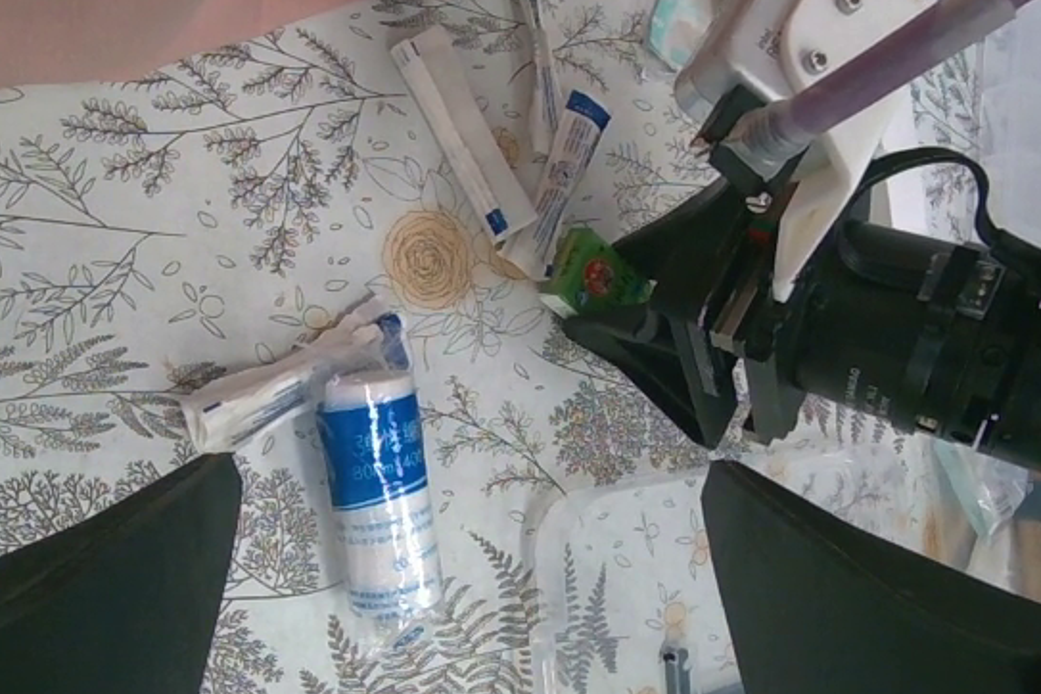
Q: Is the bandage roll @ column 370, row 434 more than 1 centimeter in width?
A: Yes.
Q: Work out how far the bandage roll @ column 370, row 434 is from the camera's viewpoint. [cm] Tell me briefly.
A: Approximately 27.0 centimeters.
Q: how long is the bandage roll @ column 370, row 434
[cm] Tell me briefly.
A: About 8.4 centimeters, I think.
